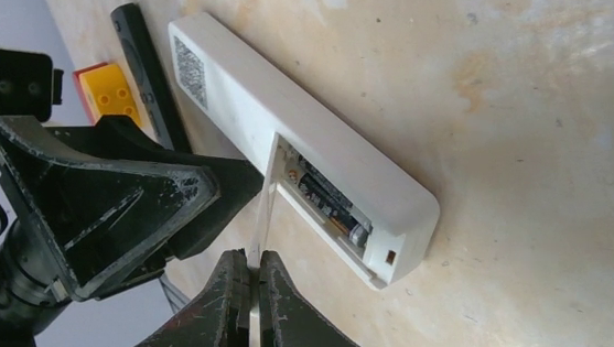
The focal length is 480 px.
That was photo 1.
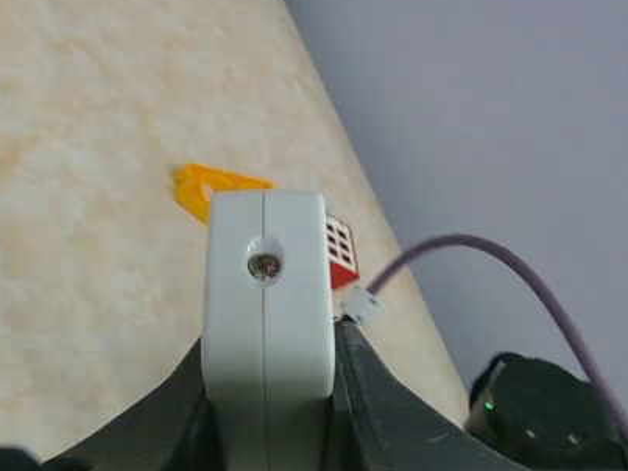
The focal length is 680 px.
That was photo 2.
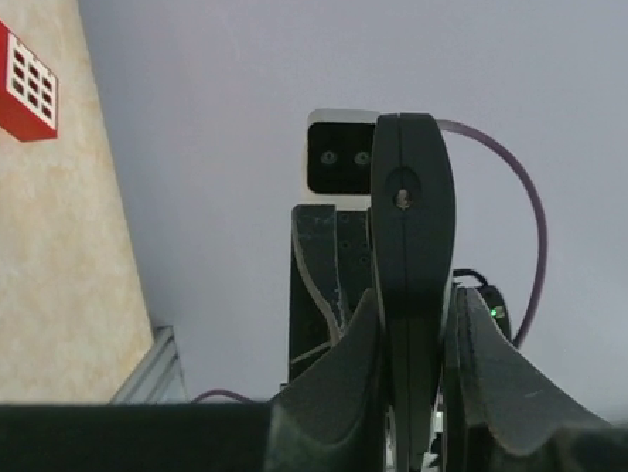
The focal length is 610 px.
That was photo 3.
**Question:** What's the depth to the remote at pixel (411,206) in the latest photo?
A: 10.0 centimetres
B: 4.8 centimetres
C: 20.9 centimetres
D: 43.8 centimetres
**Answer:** A

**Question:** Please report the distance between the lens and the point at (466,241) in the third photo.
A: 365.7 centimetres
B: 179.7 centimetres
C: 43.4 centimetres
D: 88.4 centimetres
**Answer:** D

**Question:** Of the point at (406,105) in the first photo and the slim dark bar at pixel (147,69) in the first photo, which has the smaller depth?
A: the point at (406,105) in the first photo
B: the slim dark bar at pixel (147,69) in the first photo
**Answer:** A

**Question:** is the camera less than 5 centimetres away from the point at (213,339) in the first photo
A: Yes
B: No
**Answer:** B

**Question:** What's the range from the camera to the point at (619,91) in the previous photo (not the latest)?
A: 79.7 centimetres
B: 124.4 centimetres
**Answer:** A

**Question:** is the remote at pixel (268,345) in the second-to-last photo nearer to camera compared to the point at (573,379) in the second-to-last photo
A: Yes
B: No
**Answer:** A

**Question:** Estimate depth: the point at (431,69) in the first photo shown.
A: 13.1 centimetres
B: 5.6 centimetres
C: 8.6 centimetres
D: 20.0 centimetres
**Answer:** A

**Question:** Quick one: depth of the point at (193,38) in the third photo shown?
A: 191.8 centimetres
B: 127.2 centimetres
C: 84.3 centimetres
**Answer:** C

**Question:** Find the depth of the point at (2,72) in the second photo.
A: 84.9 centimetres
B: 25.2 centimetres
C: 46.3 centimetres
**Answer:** C

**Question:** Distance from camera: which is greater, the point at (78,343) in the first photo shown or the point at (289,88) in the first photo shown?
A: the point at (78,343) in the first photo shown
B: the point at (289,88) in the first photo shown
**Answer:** A

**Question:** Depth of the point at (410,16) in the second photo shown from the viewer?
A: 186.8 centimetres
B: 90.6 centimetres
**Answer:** B

